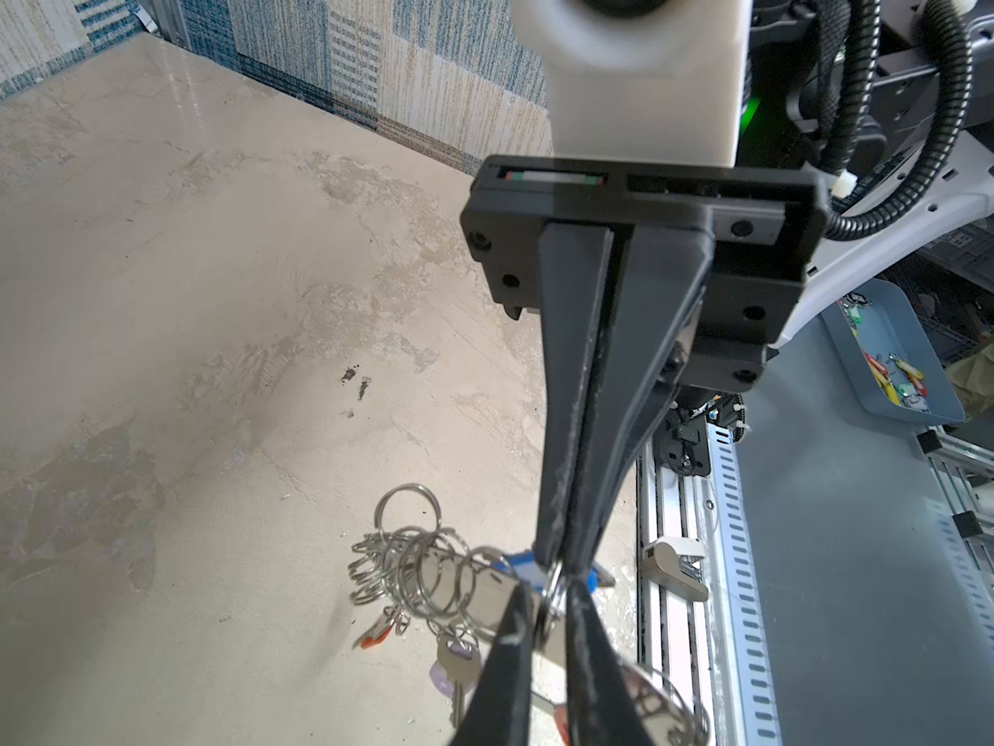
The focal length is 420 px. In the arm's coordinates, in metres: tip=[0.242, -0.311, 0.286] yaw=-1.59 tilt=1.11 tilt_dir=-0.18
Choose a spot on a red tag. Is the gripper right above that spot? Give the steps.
Red tag: at (376, 635)
Spot straight below the gripper: (545, 601)
Offset right in the picture ~ -0.038 m
Offset up in the picture ~ 0.011 m, after correcting for the viewing angle (in raw pixels, the point is below the landing spot)
Picture right, in the arm's axes = (cos(yaw), sin(yaw)) = (cos(-1.59), sin(-1.59)) = (-0.019, -1.000)
Picture up, in the arm's axes = (-sin(yaw), cos(yaw)) = (1.000, -0.019)
Move = offset right * picture right + offset up * picture up = -0.038 * (-0.019, -1.000) + 0.011 * (1.000, -0.019) = (0.012, 0.038) m
Goal = tip + move = (0.242, -0.311) + (0.012, 0.038) = (0.254, -0.273) m
Length of the move = sqrt(0.012**2 + 0.038**2) = 0.040 m
Lined up (within 0.02 m)? 0.040 >= 0.02, so no
